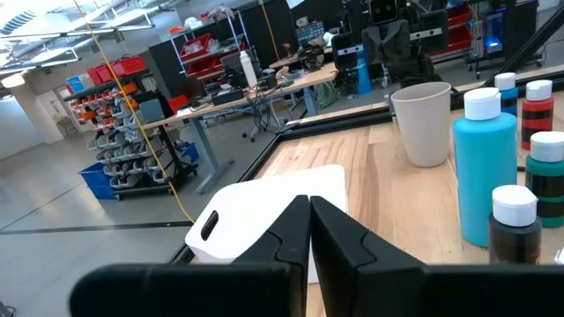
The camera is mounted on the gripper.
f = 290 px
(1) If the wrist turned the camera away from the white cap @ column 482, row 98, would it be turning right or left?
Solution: left
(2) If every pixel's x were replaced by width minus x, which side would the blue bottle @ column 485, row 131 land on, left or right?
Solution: left
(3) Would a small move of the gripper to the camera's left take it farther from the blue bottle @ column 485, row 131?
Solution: yes
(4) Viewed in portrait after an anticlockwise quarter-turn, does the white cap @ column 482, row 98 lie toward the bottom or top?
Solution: top
